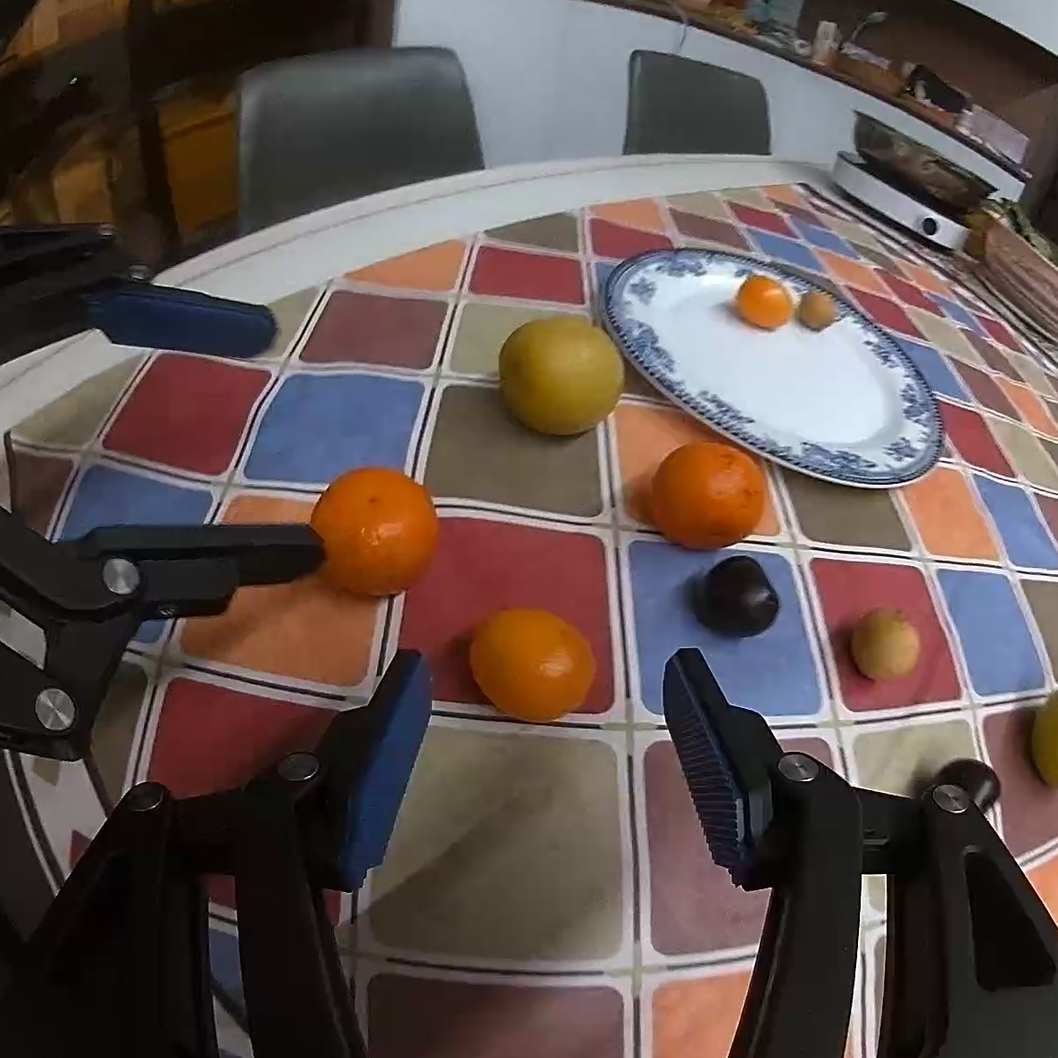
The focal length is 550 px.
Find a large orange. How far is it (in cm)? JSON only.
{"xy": [378, 525], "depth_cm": 15.3}
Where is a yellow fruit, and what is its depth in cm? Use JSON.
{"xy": [562, 372], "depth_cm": 19.8}
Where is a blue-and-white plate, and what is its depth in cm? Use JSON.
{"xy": [834, 404], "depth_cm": 27.3}
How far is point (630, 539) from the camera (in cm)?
20.1
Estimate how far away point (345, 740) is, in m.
0.086
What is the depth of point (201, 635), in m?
0.153
